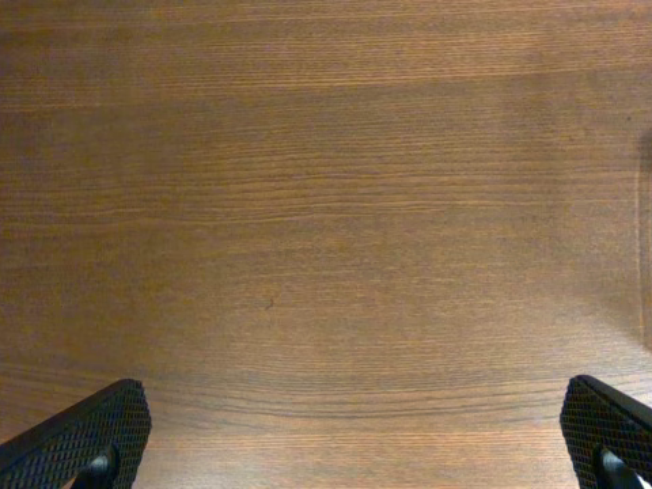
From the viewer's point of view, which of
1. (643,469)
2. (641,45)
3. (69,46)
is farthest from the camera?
(69,46)

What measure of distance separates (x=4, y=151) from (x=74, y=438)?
412mm

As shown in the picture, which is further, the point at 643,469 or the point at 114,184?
the point at 114,184

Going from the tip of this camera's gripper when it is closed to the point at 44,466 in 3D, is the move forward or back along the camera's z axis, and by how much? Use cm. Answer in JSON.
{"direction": "back", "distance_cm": 2.7}

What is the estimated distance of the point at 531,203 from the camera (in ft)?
1.095

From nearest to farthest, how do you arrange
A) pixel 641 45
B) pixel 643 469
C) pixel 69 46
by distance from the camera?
1. pixel 643 469
2. pixel 641 45
3. pixel 69 46

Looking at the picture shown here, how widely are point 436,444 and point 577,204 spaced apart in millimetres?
219

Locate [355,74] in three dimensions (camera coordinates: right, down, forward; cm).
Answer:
(2.4, -13.7, 35.4)

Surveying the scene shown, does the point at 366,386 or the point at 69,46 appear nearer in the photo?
the point at 366,386

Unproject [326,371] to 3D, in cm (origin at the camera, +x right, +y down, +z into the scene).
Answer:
(0.1, 10.2, 35.5)

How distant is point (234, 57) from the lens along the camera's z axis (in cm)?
36.8

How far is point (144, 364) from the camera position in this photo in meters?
0.376

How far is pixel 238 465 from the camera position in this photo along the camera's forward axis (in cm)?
36.5

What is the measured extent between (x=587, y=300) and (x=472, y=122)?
0.166m

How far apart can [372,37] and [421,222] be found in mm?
154

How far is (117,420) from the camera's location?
0.286 feet

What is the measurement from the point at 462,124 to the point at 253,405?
0.282m

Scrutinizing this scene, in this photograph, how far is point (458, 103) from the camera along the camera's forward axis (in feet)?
1.123

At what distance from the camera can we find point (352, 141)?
13.93 inches

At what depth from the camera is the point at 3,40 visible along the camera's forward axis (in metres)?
0.397

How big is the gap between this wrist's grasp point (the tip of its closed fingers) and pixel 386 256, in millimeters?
259

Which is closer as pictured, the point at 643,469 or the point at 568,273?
the point at 643,469

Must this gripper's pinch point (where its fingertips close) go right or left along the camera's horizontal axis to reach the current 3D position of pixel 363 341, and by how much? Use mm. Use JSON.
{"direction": "right", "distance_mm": 24}

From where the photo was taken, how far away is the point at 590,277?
0.327 meters

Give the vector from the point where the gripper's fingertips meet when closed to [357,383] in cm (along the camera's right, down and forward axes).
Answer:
(2.0, 7.7, 25.7)

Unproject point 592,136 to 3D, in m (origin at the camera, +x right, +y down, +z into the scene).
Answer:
(0.208, -0.084, 0.328)

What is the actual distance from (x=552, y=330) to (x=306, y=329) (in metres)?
0.194
